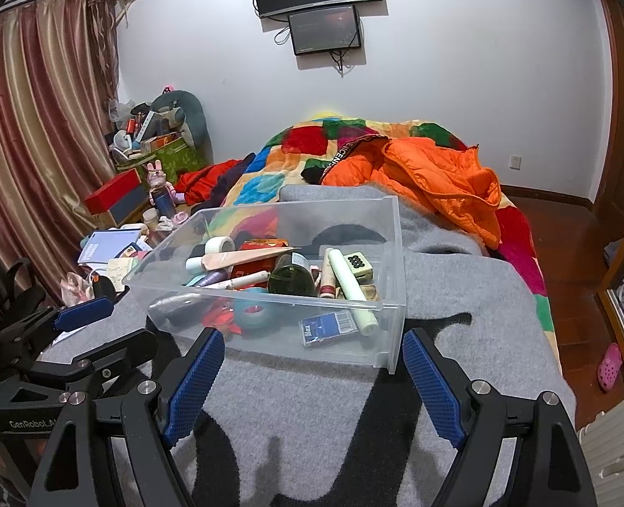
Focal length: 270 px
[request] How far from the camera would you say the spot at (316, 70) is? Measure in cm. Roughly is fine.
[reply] Maybe 140 centimetres.
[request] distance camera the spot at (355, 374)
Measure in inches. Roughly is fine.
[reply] I'd say 8 inches.
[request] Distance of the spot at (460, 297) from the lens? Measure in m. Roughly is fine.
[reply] About 0.23 metres from the camera.
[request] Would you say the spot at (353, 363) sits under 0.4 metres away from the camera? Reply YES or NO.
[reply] YES
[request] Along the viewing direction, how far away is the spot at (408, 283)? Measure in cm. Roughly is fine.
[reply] I'd estimate 26 centimetres.
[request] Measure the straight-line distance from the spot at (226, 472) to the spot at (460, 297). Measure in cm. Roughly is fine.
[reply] 25 centimetres or so.
